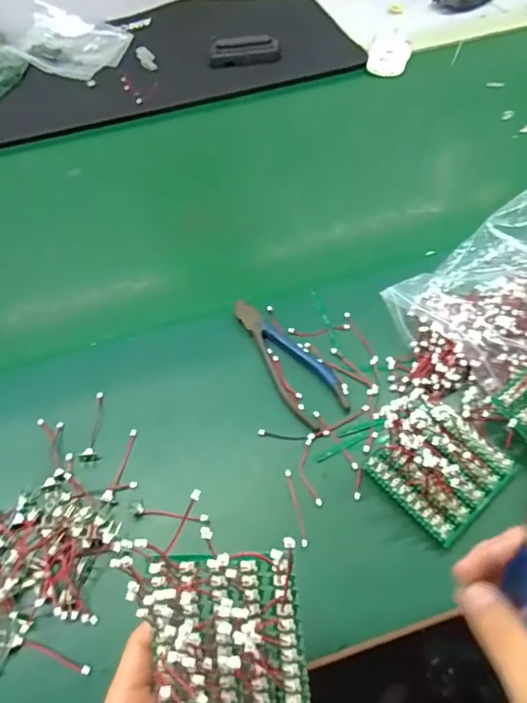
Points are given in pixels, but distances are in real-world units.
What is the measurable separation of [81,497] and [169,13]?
2.855ft

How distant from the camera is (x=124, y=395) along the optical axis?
1.467 ft

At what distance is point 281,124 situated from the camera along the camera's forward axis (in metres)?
0.769

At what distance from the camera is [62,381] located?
45.8 cm

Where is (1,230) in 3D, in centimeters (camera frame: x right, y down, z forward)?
(-34.3, -15.9, 66.9)

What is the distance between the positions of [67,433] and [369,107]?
2.017 ft

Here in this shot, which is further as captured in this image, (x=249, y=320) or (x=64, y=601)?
(x=249, y=320)

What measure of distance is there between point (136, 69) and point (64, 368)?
56.5 cm

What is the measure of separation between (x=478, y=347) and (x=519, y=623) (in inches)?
8.84

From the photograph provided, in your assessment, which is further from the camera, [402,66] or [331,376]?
[402,66]

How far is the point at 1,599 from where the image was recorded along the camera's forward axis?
1.173 feet

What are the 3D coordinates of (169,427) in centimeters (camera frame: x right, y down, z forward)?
(-7.9, 6.4, 43.1)

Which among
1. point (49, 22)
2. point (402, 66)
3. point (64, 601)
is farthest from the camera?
point (49, 22)

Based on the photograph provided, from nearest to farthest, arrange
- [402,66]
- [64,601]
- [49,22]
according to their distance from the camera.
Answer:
[64,601] → [402,66] → [49,22]

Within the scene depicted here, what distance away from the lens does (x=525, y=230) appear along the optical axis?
49.9cm

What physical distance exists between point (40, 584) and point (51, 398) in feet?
0.504

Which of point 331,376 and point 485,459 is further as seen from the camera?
point 331,376

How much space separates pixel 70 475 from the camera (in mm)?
404

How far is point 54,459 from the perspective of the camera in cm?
41.7

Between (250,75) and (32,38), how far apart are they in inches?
15.56

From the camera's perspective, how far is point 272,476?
0.400 meters

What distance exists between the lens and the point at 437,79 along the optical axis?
28.88 inches

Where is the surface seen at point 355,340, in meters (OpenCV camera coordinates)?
(0.084, -0.010, 0.465)
